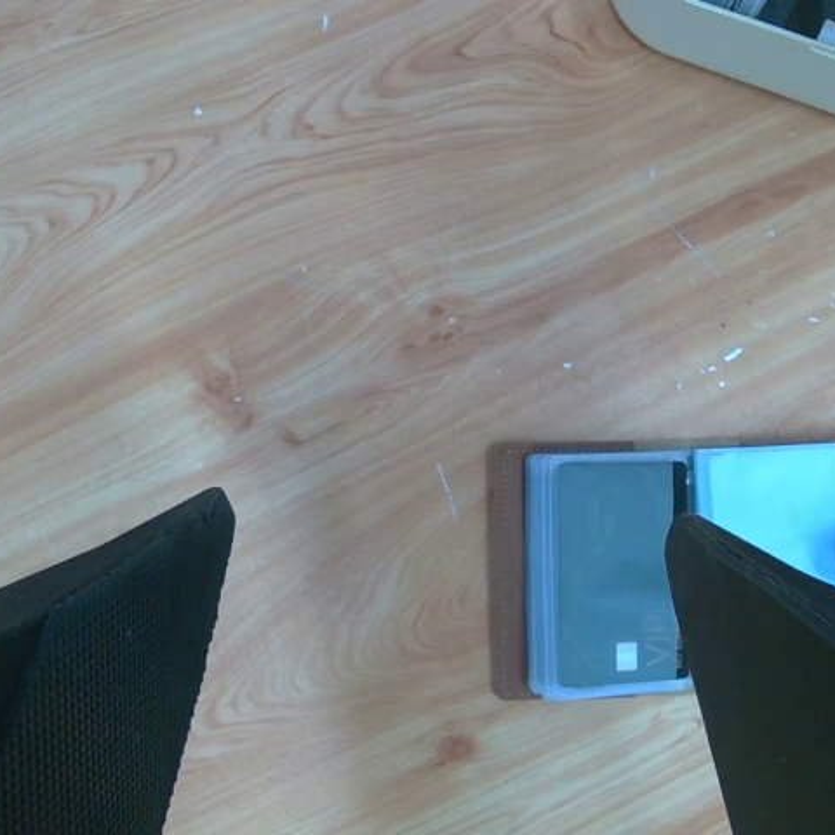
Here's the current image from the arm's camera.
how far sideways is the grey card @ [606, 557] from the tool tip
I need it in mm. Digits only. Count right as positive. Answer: 59
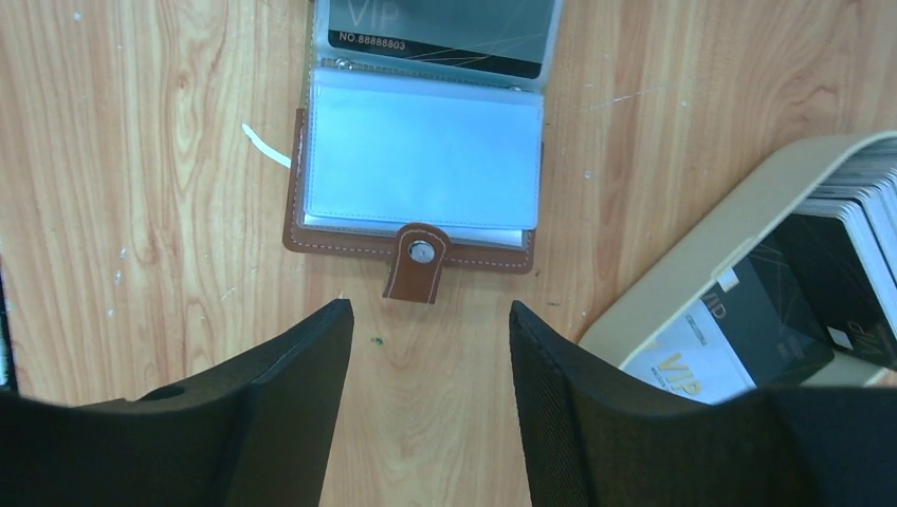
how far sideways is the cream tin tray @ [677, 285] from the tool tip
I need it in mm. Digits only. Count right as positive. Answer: 107
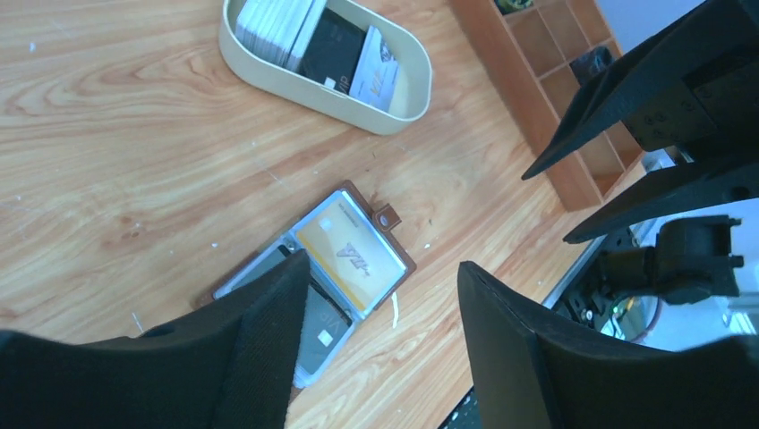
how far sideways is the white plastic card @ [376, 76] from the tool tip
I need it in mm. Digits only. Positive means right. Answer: -14
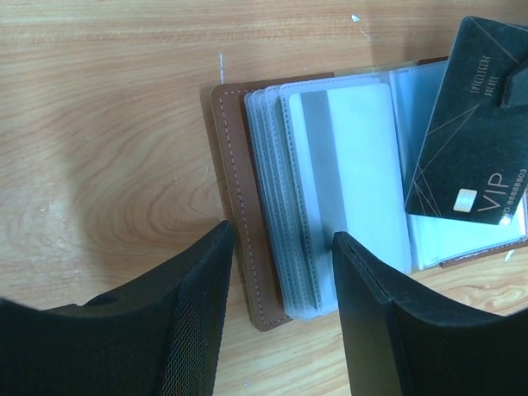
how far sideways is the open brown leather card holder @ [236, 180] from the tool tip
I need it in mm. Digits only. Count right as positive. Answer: -18
